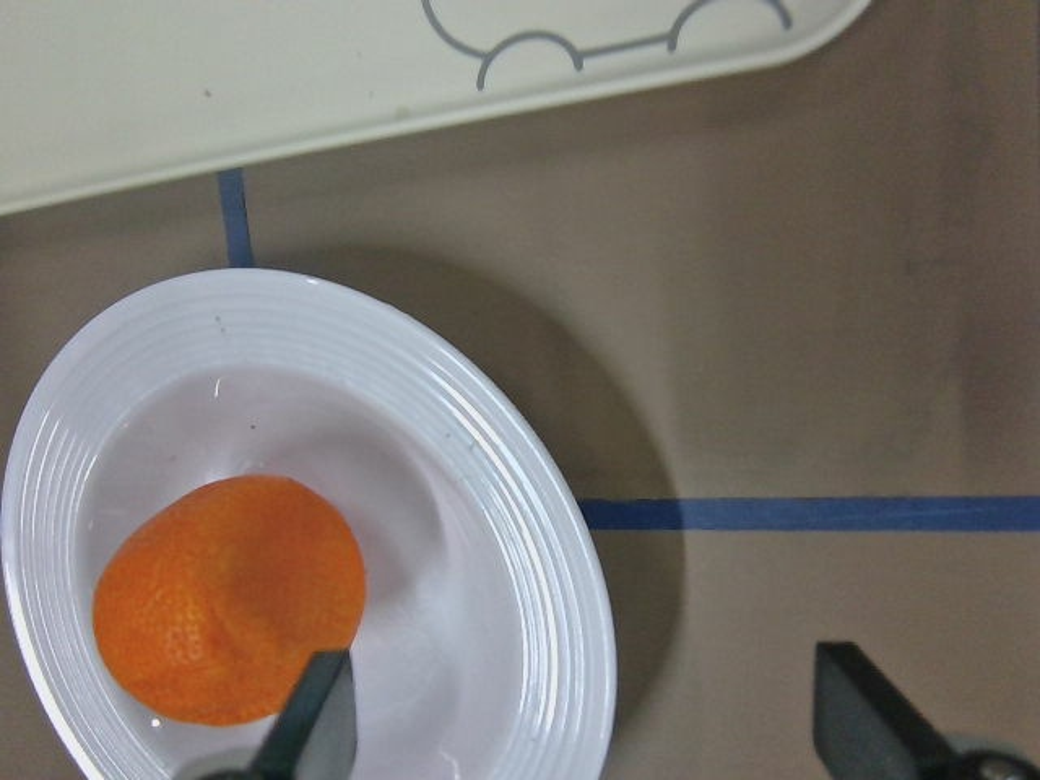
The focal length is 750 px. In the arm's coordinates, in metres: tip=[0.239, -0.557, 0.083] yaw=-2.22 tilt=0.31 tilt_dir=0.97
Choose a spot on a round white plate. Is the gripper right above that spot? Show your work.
Round white plate: at (215, 374)
Spot straight below the gripper: (637, 555)
Offset right in the image ≈ -0.131 m
Offset up in the image ≈ 0.056 m
Image right, in the arm's axes = (cos(yaw), sin(yaw)) = (cos(-2.22), sin(-2.22)) = (-0.605, -0.797)
Image up, in the arm's axes = (-sin(yaw), cos(yaw)) = (0.797, -0.605)
Move = offset right × image right + offset up × image up = -0.131 × (-0.605, -0.797) + 0.056 × (0.797, -0.605) = (0.124, 0.071) m
Goal = tip + move = (0.239, -0.557) + (0.124, 0.071) = (0.363, -0.486) m
Distance to move = √(0.124² + 0.071²) = 0.143 m
Lined up (within 0.02 m)? 0.143 ≥ 0.02, so no
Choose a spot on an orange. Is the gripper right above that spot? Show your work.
Orange: at (239, 580)
Spot straight below the gripper: (637, 555)
Offset right in the image ≈ -0.097 m
Offset up in the image ≈ 0.004 m
Image right, in the arm's axes = (cos(yaw), sin(yaw)) = (cos(-2.22), sin(-2.22)) = (-0.605, -0.797)
Image up, in the arm's axes = (-sin(yaw), cos(yaw)) = (0.797, -0.605)
Move = offset right × image right + offset up × image up = -0.097 × (-0.605, -0.797) + 0.004 × (0.797, -0.605) = (0.062, 0.075) m
Goal = tip + move = (0.239, -0.557) + (0.062, 0.075) = (0.301, -0.482) m
Distance to move = √(0.062² + 0.075²) = 0.097 m
Lined up (within 0.02 m)? 0.097 ≥ 0.02, so no
